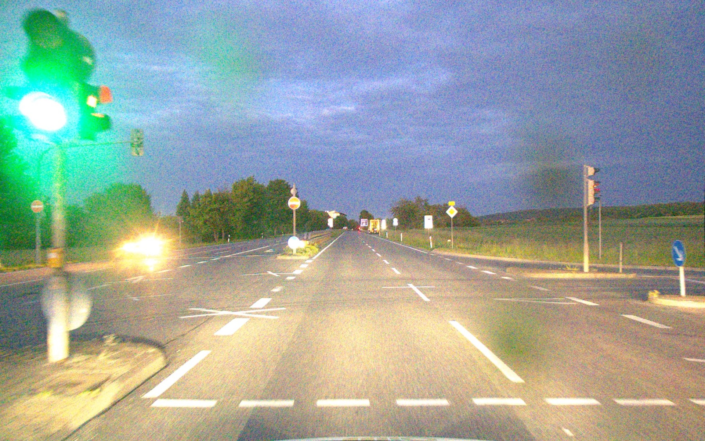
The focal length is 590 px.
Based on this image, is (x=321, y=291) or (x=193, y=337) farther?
(x=321, y=291)

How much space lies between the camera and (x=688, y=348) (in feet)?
26.5

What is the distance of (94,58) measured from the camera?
6.32m

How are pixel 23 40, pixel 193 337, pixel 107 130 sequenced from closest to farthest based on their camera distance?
1. pixel 23 40
2. pixel 107 130
3. pixel 193 337

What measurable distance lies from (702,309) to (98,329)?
1144cm

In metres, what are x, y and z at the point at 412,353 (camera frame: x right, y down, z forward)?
(0.67, 1.62, 7.40)

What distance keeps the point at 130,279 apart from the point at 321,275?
238 inches

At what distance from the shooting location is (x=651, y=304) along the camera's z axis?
42.3 ft

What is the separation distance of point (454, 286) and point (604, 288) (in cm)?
417

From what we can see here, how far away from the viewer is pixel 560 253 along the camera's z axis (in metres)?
30.8

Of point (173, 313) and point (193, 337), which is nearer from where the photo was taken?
point (193, 337)

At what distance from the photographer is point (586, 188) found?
70.2 feet

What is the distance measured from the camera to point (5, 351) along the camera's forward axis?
24.0 ft

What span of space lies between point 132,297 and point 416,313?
22.1ft

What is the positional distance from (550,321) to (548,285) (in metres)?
7.29

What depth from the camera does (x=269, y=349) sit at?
7.64 metres

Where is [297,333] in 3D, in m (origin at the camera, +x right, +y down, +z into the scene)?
(-0.89, 1.64, 8.72)

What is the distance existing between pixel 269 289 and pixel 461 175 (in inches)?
1123

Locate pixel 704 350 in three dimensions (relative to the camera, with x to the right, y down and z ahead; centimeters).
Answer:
(464, 170, 795)

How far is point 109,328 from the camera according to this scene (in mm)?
9099

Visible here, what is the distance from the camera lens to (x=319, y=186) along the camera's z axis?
30630 millimetres

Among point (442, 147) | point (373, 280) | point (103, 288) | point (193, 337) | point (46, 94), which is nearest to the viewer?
point (46, 94)

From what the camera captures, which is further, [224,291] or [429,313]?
[224,291]
